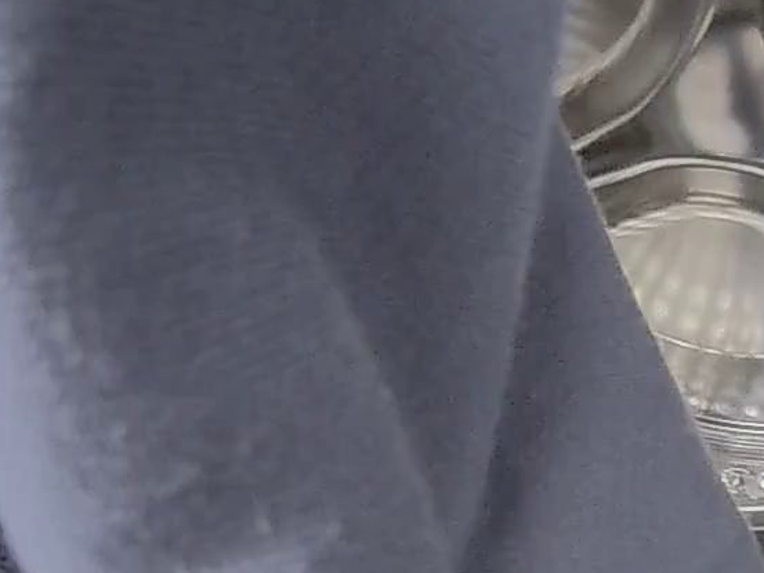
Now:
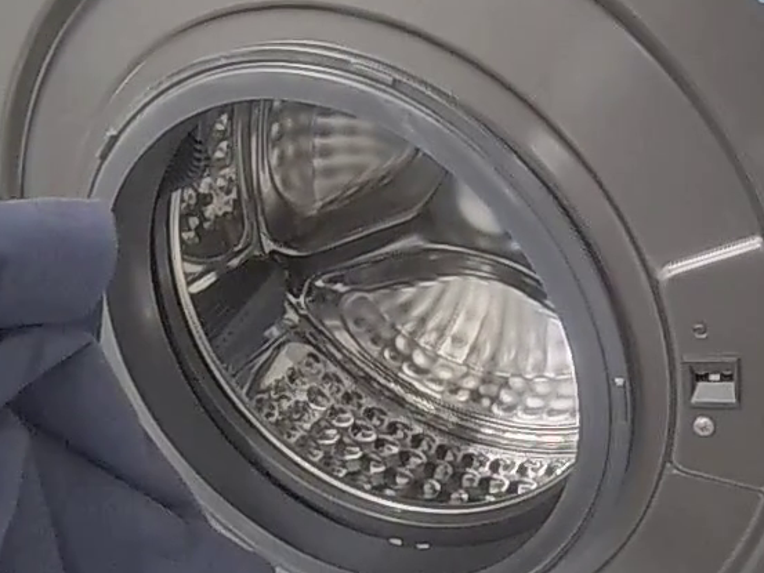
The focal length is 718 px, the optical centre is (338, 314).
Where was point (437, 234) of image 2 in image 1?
[659, 156]
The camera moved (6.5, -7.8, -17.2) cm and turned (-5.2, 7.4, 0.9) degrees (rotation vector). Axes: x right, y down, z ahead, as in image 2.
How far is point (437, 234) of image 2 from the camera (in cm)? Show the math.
Match in image 1: (659, 156)
Lens distortion: too large to triangulate
Depth by eye ≈ 63.1 cm
